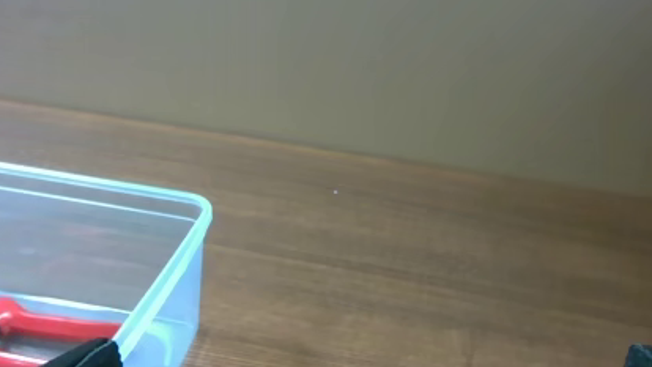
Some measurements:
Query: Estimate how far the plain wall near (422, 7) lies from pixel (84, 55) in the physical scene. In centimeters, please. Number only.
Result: 41.7
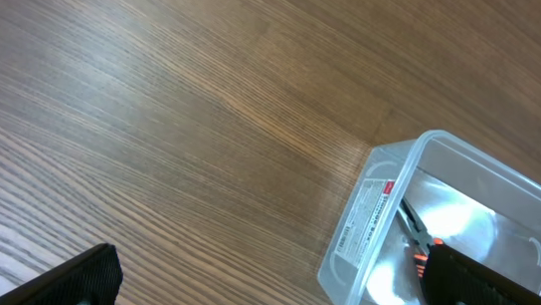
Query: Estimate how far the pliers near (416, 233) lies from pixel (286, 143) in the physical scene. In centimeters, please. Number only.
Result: 17.8
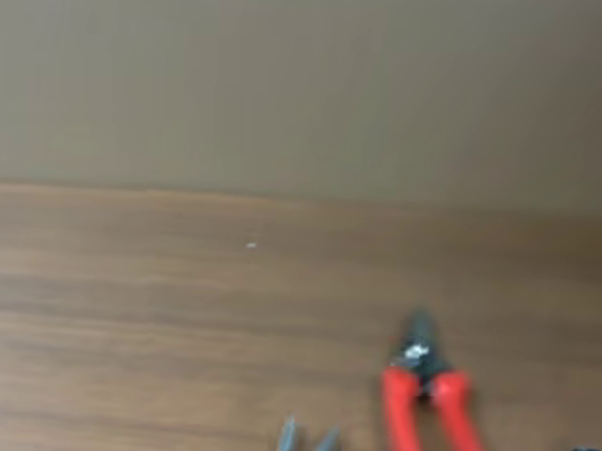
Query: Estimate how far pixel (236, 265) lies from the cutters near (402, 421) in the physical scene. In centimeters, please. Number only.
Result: 22.0
